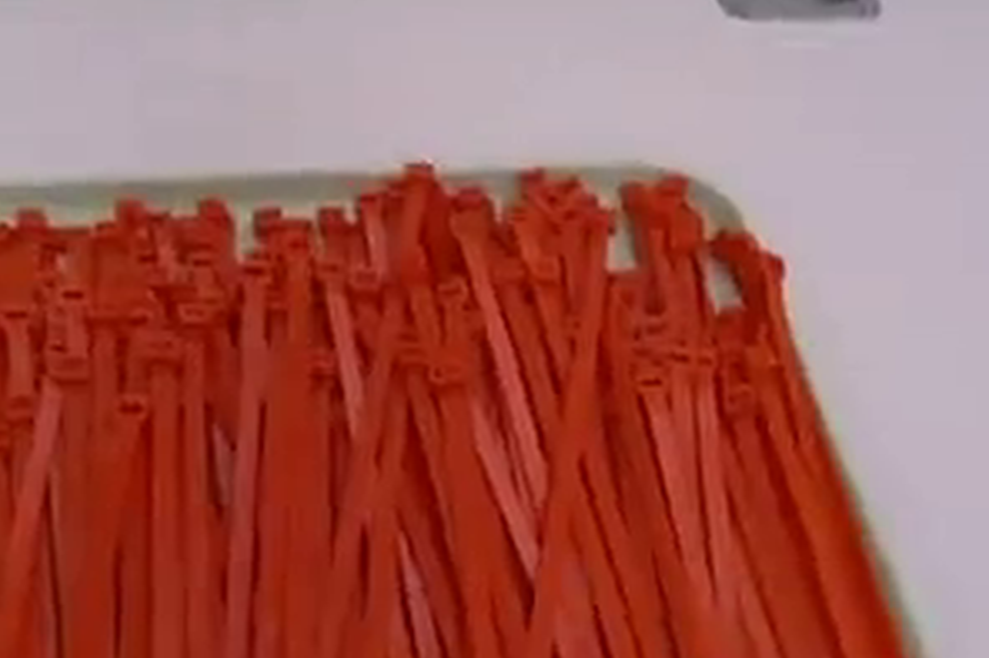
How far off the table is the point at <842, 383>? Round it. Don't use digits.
zero centimetres
